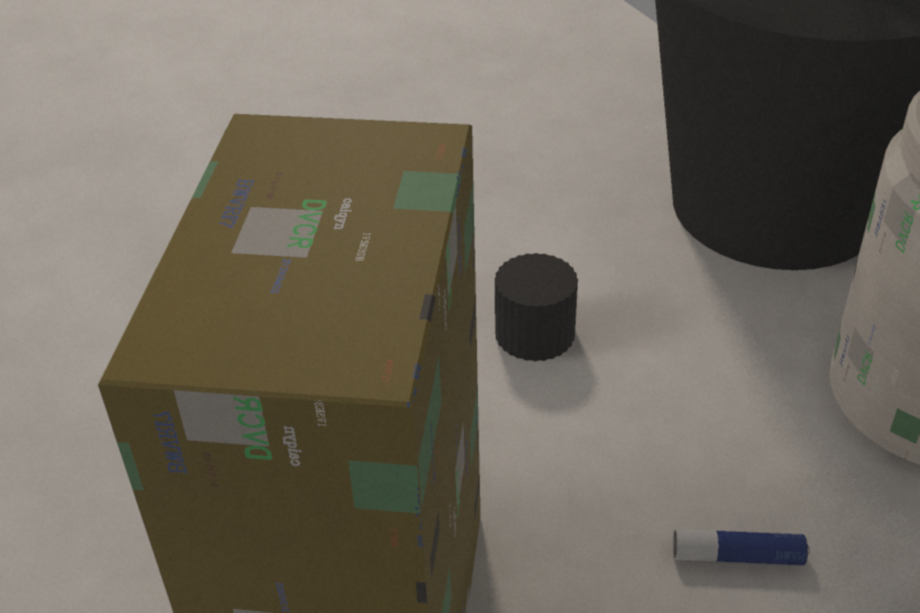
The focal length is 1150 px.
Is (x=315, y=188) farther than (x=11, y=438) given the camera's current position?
No

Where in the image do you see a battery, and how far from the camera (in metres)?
(740, 547), 0.390 metres

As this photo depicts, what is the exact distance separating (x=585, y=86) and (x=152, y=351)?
17.12 inches

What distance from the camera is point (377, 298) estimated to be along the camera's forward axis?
0.829 feet

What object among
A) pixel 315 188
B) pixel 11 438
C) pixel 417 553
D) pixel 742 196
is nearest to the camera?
pixel 417 553

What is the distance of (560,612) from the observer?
38.4 cm

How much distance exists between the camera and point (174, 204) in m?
0.56

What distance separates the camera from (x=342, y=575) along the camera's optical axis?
0.27 metres

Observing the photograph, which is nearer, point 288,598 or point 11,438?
point 288,598

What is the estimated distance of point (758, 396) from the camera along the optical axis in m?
0.46

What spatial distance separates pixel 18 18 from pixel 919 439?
1.887 feet

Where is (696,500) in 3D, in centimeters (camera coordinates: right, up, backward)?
(8.5, -7.0, -41.8)

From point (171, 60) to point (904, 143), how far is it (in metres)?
0.43

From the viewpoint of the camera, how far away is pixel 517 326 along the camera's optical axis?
46.3cm

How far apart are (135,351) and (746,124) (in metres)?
0.29

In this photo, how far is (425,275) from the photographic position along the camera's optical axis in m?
0.26

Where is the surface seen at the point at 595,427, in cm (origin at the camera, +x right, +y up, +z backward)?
(5.2, -4.7, -44.5)

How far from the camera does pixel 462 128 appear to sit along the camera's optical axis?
0.993ft
